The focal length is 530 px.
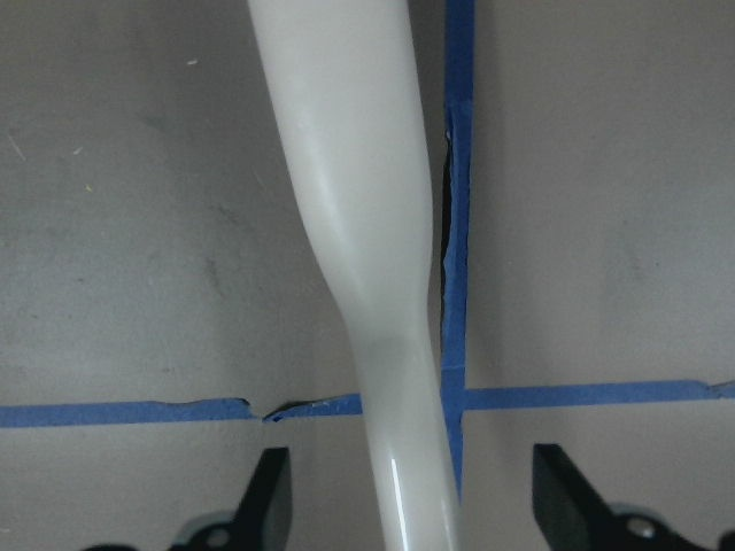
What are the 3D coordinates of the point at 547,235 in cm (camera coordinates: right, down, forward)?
(6.8, -1.6, 20.4)

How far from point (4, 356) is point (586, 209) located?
23.4 centimetres

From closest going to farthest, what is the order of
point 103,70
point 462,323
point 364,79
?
point 364,79 < point 103,70 < point 462,323

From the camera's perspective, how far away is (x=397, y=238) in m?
0.147

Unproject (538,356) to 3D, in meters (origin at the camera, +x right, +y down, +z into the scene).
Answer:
(0.069, 0.032, 0.218)

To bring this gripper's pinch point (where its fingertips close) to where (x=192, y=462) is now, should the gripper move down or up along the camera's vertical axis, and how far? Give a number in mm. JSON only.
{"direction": "down", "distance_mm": 21}

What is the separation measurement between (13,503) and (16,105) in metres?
0.168

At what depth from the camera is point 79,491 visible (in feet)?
0.755

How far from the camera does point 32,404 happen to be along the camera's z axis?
0.713 feet

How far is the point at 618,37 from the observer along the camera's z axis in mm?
184

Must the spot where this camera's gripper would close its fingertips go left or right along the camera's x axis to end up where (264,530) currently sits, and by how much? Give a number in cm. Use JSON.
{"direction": "left", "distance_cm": 3.4}

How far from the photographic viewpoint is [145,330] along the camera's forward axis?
0.688ft

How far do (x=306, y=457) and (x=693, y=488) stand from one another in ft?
0.576

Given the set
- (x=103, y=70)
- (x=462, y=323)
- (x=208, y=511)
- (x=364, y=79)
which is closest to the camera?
(x=364, y=79)

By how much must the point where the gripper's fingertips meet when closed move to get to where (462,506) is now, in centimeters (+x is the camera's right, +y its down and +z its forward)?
(2.9, 4.5, 7.8)

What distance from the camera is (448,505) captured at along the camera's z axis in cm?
15.1

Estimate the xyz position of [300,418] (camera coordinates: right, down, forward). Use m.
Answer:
(-0.029, 0.059, 0.223)

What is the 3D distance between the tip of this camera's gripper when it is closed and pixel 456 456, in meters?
0.077

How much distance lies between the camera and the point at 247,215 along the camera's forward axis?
7.79 inches

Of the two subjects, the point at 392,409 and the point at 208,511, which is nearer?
the point at 392,409

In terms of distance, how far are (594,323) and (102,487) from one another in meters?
0.219

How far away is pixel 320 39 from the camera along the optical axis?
0.435 feet

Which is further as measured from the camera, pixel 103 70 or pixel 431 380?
pixel 103 70

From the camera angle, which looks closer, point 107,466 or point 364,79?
point 364,79

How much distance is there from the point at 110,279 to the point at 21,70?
0.078 metres

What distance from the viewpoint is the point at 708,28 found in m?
0.184

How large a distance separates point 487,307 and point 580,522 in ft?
0.340
